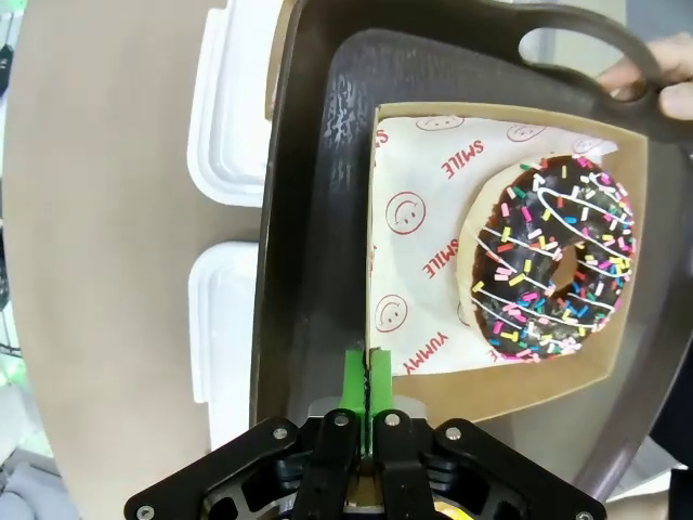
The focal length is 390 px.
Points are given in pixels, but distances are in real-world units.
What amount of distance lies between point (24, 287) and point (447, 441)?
1.573ft

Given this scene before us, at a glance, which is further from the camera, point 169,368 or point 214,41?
point 169,368

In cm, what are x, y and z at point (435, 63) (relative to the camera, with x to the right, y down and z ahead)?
(3.8, -8.9, 15.0)

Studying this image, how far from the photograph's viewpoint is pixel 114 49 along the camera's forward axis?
296 mm

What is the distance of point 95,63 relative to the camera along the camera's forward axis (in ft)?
0.972

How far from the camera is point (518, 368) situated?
0.619 ft

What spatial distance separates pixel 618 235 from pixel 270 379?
166 millimetres

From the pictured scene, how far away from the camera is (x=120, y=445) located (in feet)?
1.409

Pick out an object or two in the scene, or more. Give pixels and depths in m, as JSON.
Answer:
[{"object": "chocolate sprinkle donut", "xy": [552, 261], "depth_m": 0.145}]

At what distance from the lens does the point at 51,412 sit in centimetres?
40.1

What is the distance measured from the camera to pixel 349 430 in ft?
0.357

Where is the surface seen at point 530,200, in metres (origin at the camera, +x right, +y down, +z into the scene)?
(0.070, -0.026, 0.138)

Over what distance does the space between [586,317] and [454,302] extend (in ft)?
0.212

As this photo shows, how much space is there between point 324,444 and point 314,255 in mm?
85

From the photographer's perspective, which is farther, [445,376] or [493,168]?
[445,376]

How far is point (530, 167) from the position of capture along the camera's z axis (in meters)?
0.139

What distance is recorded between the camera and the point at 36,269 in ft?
1.136

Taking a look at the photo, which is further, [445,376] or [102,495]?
[102,495]
